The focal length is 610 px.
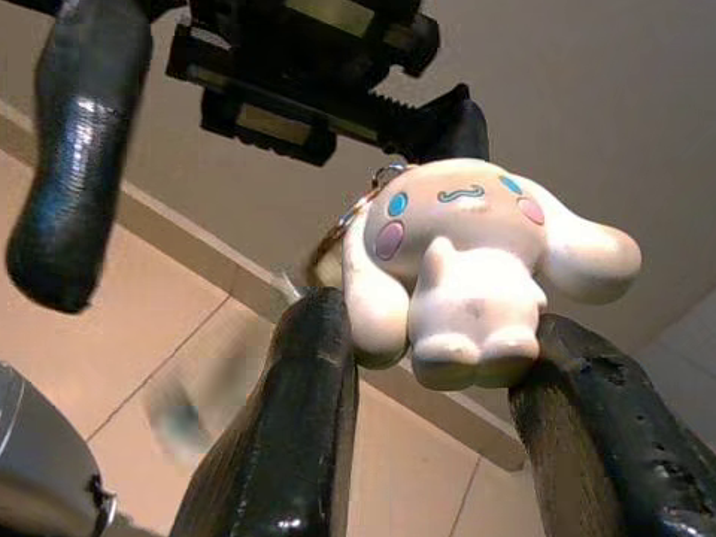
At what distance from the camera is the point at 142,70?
116 mm

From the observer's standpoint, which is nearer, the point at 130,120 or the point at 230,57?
the point at 130,120

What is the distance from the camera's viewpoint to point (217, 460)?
0.07 m

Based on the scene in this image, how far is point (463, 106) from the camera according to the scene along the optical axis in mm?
172

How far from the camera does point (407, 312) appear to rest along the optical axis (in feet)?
0.30

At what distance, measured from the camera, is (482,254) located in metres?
0.09

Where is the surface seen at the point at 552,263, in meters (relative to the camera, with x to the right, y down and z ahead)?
(0.031, -0.001, 0.095)

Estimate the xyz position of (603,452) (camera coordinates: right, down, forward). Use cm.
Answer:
(2.7, 2.1, 6.5)

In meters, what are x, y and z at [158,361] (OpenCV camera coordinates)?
(-0.314, 0.148, 0.960)

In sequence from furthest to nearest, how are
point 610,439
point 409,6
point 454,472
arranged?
point 454,472 > point 409,6 > point 610,439

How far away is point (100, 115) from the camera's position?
0.330 feet

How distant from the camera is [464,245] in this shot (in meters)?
0.09

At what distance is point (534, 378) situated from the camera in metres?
0.09

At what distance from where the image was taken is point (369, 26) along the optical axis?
0.14 meters

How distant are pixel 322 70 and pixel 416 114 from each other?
0.03 m

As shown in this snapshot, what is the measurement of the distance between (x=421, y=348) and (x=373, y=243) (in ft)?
0.07

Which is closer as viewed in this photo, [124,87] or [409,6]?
[124,87]

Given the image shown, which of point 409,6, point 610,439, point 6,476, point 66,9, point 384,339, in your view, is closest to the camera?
point 610,439

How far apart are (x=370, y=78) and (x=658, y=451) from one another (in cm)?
12.2

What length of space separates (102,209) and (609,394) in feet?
0.25

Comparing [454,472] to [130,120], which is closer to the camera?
[130,120]

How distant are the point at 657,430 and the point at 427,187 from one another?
51mm

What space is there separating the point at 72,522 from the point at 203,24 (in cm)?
45.2
